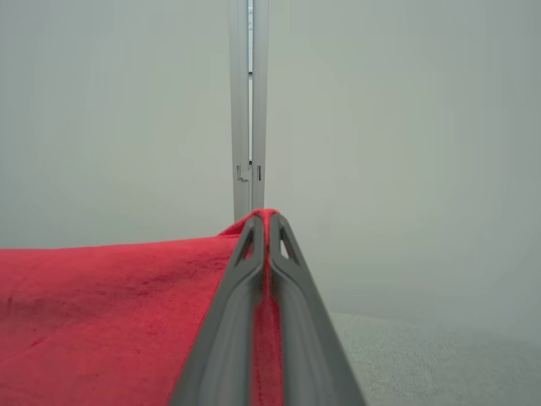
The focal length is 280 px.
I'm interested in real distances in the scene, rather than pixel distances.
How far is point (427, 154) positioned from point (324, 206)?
0.760ft

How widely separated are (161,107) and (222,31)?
0.210 meters

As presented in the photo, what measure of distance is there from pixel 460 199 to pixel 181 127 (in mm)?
621

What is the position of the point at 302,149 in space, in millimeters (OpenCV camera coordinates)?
(70, -115, 610)

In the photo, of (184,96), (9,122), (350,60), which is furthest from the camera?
(9,122)

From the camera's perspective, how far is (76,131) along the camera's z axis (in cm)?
66.1

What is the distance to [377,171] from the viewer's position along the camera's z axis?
1.975 feet

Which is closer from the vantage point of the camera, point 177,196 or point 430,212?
point 430,212

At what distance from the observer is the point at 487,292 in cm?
65.0

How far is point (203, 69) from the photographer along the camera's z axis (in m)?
0.581

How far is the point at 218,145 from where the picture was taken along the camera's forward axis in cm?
62.7

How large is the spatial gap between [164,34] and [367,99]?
1.445 ft

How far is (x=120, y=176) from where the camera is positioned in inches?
26.90

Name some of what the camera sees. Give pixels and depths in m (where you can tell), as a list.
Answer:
- metal post (248, 113): 0.601 m
- red cloth (66, 316)

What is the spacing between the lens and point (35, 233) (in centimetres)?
77.7

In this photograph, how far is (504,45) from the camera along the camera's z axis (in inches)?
19.69

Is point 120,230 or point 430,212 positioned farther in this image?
point 120,230

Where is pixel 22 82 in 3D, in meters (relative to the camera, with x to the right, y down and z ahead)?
(-0.612, -0.300, 0.640)
